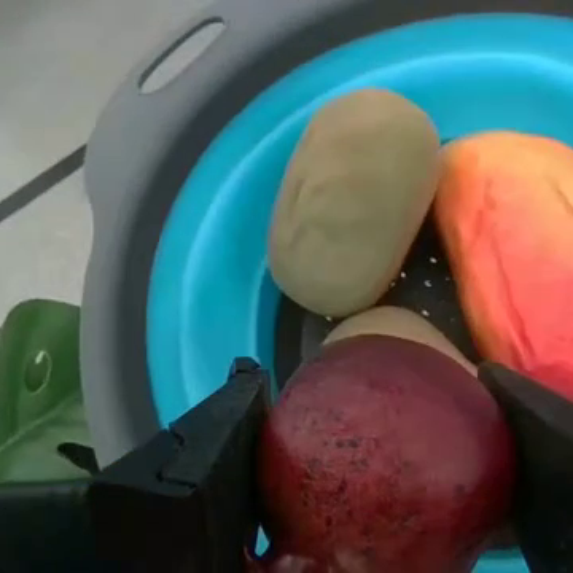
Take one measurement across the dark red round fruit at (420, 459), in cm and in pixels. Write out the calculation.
Physical size ≈ 3.9 cm
Edges: (266, 434), (512, 475)
Size in the image = sqrt((512 - 266)^2 + (475 - 434)^2) = 249 px
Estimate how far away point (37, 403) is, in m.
0.157
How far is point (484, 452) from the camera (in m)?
0.078
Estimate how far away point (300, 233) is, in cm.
15.0
